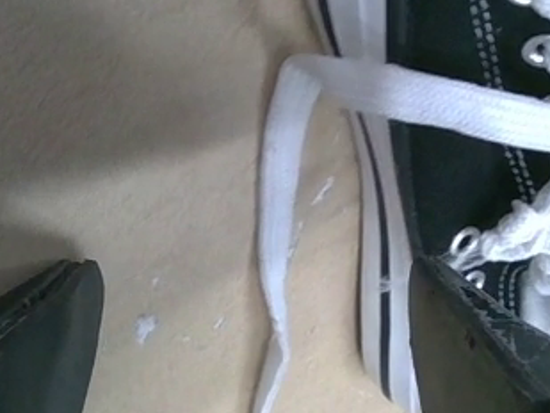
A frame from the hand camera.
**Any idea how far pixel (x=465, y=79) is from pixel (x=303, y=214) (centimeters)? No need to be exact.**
Measured in 3D, the distance from pixel (x=465, y=79) to pixel (x=303, y=214) is 6 cm.

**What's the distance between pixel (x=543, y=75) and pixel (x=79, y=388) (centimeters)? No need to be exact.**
From pixel (x=543, y=75) to pixel (x=79, y=388) it is 11 cm.

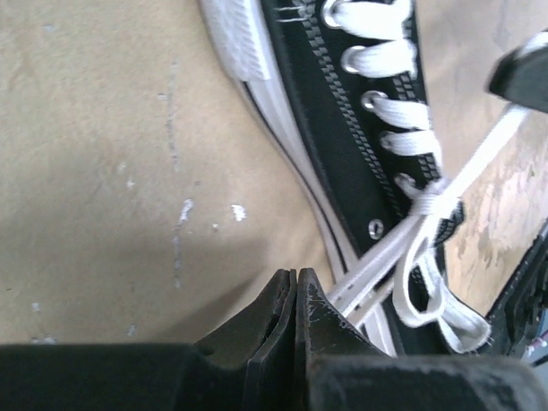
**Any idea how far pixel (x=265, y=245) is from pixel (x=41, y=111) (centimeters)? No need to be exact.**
Measured in 3D, the distance from pixel (x=265, y=245) to pixel (x=41, y=111) is 9 cm.

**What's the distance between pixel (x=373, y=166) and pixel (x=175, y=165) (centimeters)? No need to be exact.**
From pixel (x=373, y=166) to pixel (x=175, y=165) it is 7 cm.

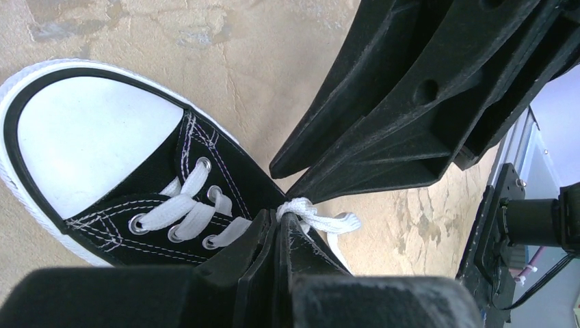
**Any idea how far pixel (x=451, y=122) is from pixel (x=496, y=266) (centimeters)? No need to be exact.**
Measured in 3D, the distance from pixel (x=451, y=122) to pixel (x=496, y=266) is 35 cm.

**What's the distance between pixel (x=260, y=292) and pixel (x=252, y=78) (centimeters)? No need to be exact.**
From pixel (x=260, y=292) to pixel (x=252, y=78) it is 17 cm.

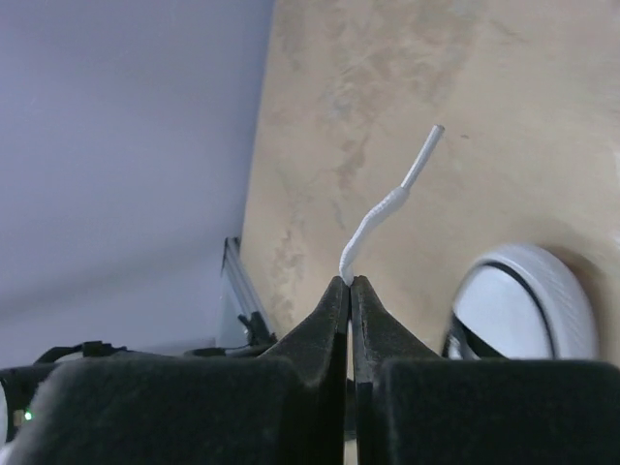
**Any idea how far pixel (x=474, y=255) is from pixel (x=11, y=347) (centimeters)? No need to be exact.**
Measured in 3D, the distance from pixel (x=474, y=255) to pixel (x=11, y=347) is 82 cm.

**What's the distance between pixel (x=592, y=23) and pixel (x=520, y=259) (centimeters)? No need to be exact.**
From pixel (x=592, y=23) to pixel (x=520, y=259) it is 13 cm.

